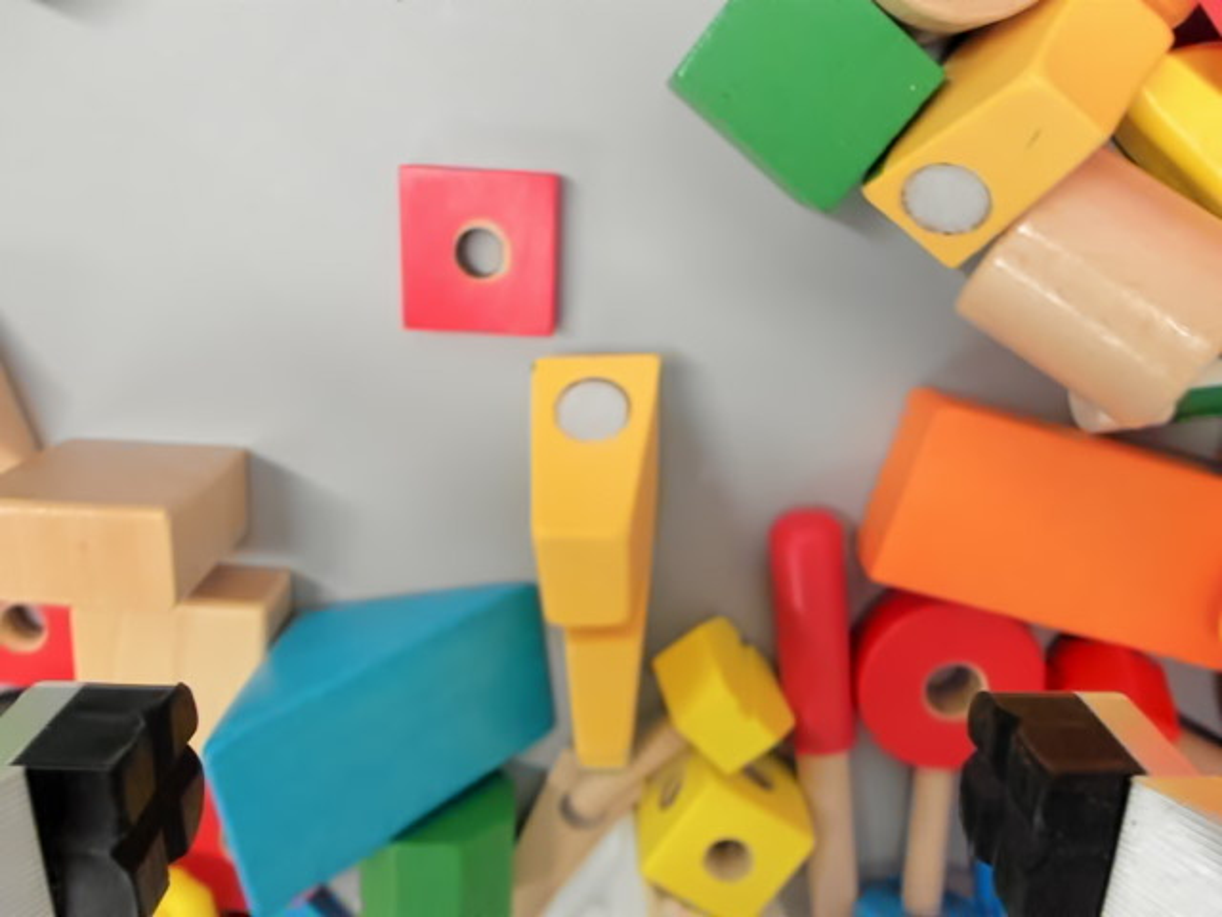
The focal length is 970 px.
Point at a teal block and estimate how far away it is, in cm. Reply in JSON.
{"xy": [388, 702], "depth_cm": 21.9}
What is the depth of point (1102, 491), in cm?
22.1
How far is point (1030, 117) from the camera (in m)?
0.165
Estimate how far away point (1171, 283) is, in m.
0.182
